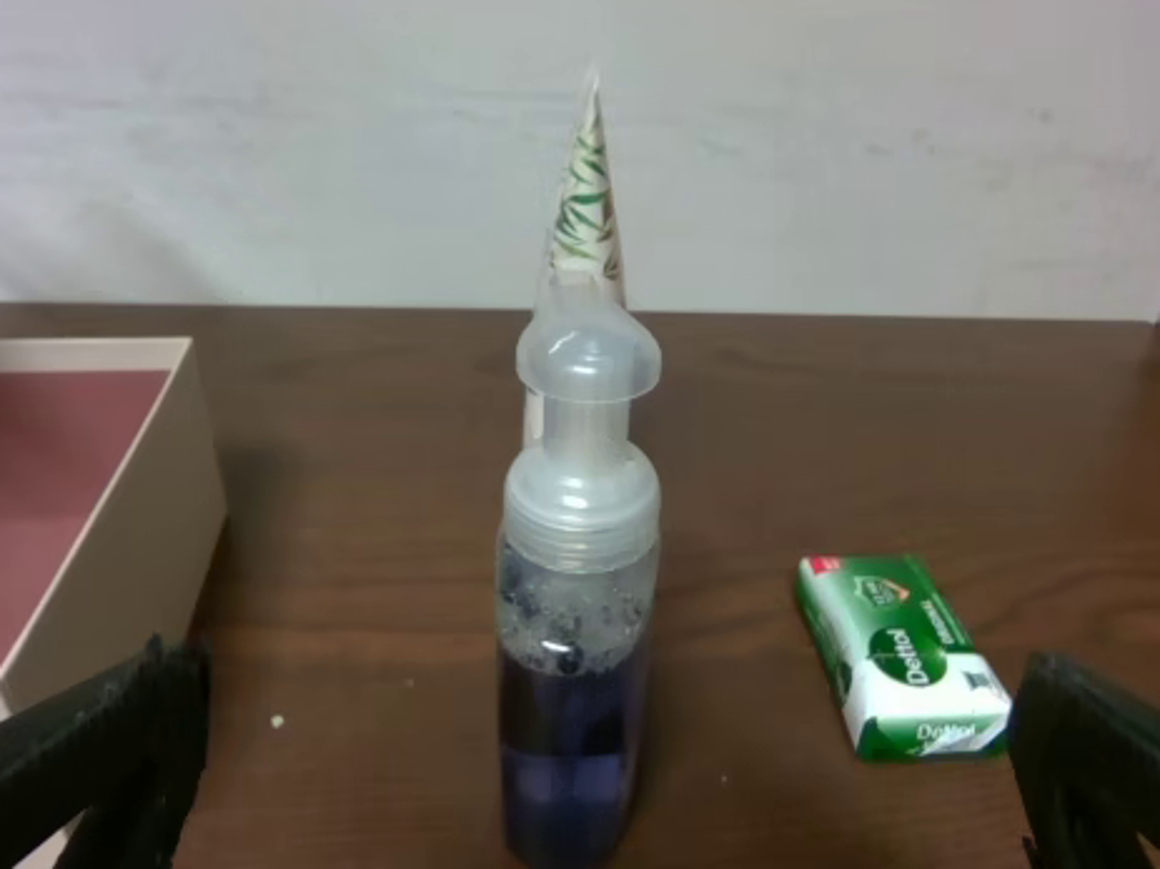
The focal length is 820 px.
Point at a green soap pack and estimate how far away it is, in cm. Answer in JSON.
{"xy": [923, 697], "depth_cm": 28.1}
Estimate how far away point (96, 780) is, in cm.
7.5
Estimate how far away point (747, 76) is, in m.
0.543
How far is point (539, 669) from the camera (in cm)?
20.1
